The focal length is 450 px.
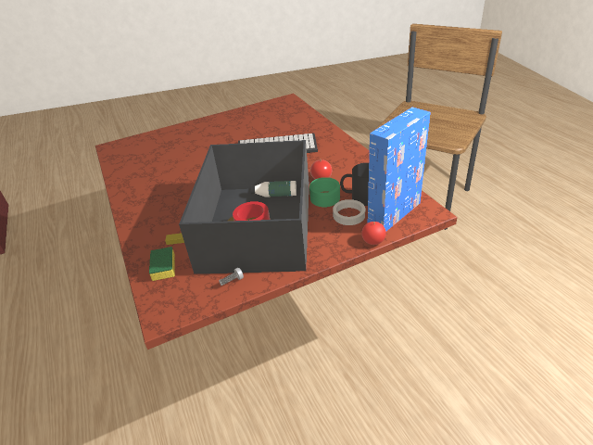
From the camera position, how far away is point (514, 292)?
1.907m

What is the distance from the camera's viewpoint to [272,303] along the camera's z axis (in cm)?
196.5

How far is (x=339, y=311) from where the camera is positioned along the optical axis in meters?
1.903

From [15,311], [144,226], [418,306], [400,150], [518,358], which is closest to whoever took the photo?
[400,150]

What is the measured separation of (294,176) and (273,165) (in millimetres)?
77

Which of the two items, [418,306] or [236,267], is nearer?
[236,267]

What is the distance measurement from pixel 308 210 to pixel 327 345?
66.3 cm

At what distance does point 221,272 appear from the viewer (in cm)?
118.9

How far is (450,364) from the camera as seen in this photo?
1.661 m

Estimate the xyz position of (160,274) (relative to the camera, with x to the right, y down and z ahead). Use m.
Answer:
(-0.358, 0.138, 1.180)

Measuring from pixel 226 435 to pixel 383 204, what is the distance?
95.4 cm

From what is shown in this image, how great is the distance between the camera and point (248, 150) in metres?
1.406

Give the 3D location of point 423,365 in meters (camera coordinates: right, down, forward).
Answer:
(0.474, 0.533, 1.667)

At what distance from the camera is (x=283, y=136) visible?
1739 millimetres

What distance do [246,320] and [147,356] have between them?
41.8 cm

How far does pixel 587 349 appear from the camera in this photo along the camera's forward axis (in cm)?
166.8

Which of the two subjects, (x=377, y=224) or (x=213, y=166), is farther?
(x=213, y=166)
